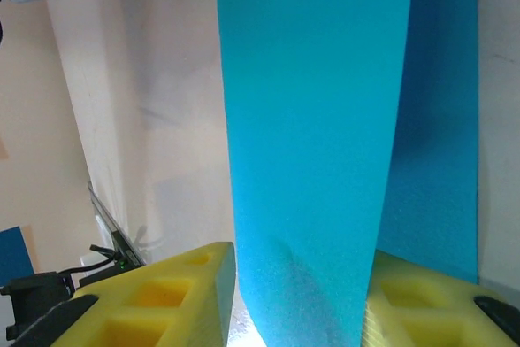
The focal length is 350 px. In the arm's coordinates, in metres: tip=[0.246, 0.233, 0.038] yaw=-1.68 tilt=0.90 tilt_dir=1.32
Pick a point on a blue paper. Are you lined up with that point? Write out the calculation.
Blue paper: at (428, 225)
Going straight down, the gripper lands at: (355, 221)
Error right in the image ≈ 0.024 m
Error up in the image ≈ 0.012 m
Image right, in the arm's axes = (cos(yaw), sin(yaw)) = (cos(-1.68), sin(-1.68)) = (-0.109, -0.994)
Image up, in the arm's axes = (-sin(yaw), cos(yaw)) = (0.994, -0.109)
Move = error right × image right + error up × image up = 0.024 × (-0.109, -0.994) + 0.012 × (0.994, -0.109) = (0.009, -0.025) m
New position = tip + move = (0.246, 0.233) + (0.009, -0.025) = (0.255, 0.208) m
Distance to move = √(0.009² + (-0.025)²) = 0.027 m
Lined up (within 0.02 m)? 0.027 ≥ 0.02, so no
